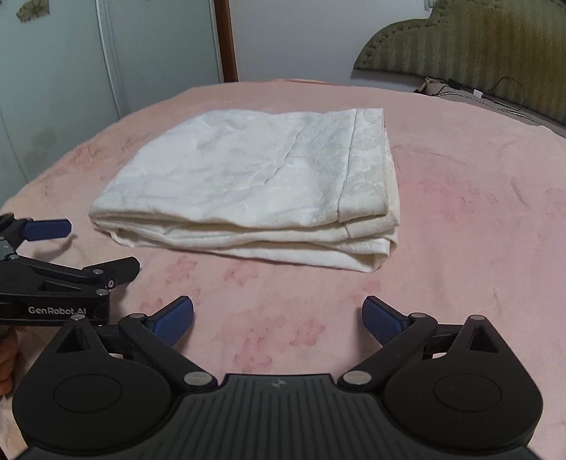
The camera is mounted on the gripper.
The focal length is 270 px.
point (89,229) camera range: 24.2 cm
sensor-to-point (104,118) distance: 80.4 cm
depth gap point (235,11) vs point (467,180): 94.4 cm
